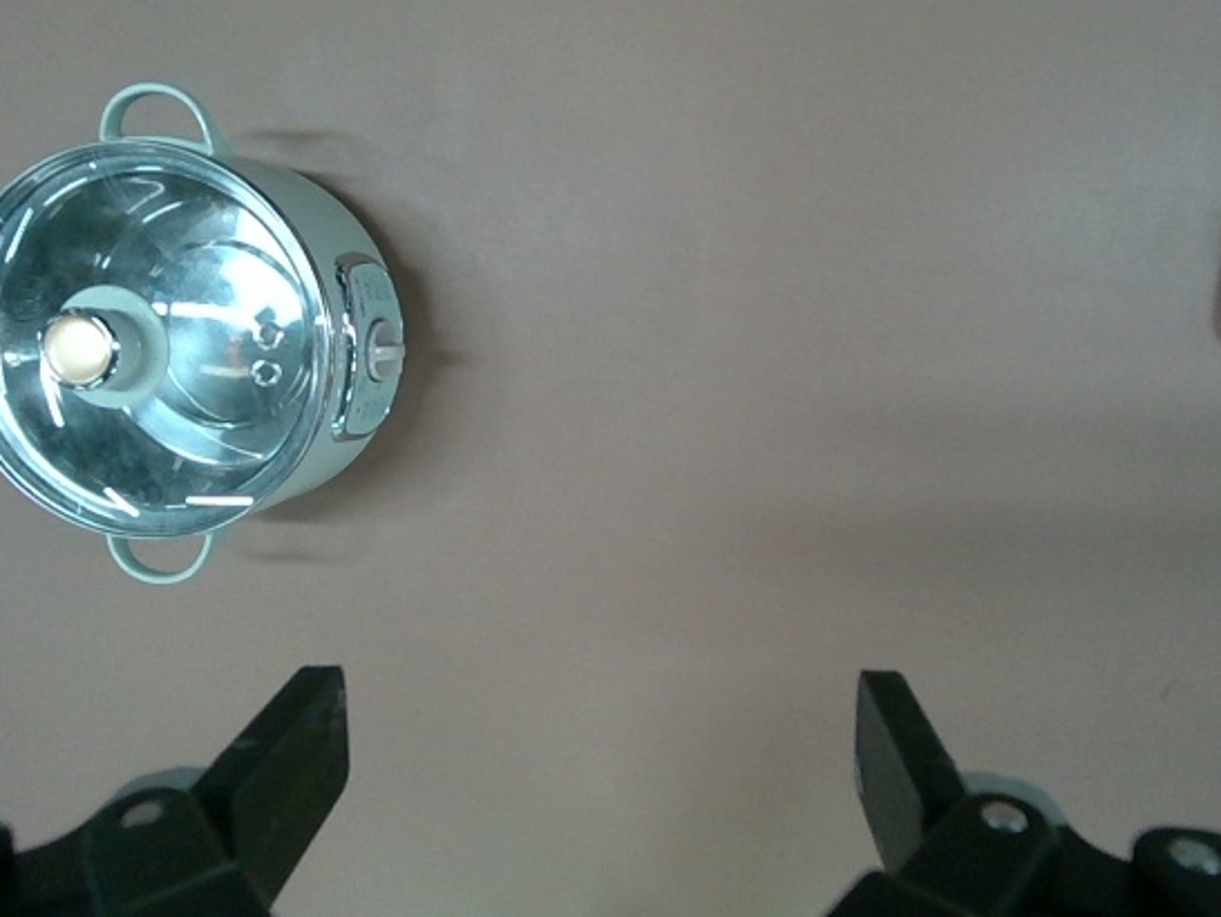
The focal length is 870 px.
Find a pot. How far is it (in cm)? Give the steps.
Location: (164, 356)
Edges: (13, 180), (317, 484)
Apparent size = sqrt((317 - 13)**2 + (484 - 180)**2) = 430 px
Actual size ~ 25.2 cm
Distance from the camera = focal length * actual size / apparent size = 870 * 25.2 / 430 = 51.0 cm
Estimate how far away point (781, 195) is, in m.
0.620
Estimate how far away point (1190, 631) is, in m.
0.638
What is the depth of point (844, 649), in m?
0.654
